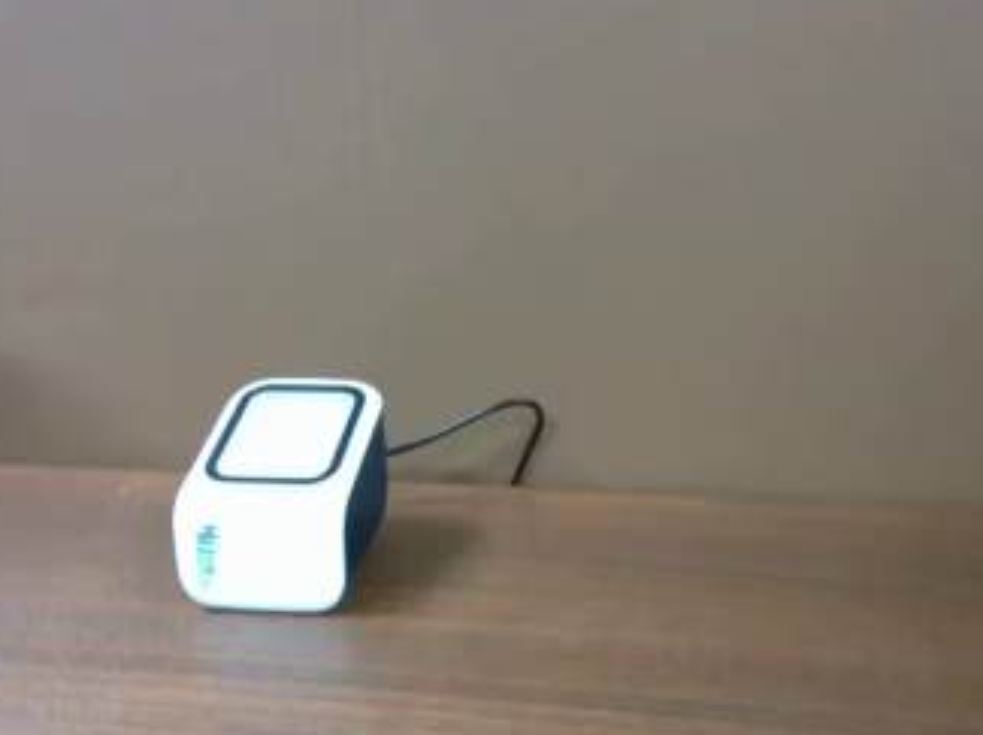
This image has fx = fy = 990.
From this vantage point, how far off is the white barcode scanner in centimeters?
Estimated at 48.6 centimetres.
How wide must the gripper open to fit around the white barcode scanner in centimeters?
Best guess: 10.4 centimetres.
